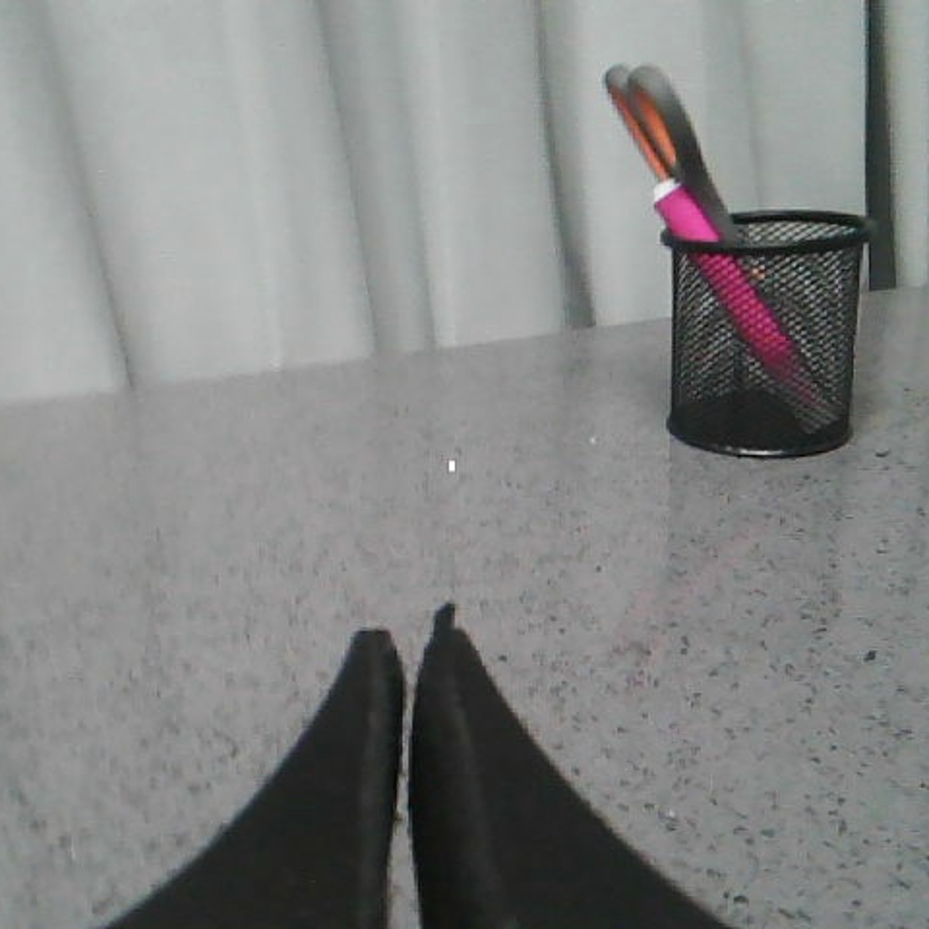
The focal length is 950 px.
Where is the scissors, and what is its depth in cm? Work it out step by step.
Pixel: (643, 95)
Opposite edges: (651, 167), (695, 143)
Size in pixels = √((695 − 651)² + (167 − 143)²) = 50 px
Actual size ≈ 2.2 cm
Distance from the camera = focal length × actual size / size in pixels = 950 × 2.2 / 50 = 41.8 cm
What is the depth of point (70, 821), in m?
0.24
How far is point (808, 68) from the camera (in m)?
0.66
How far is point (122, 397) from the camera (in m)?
0.57
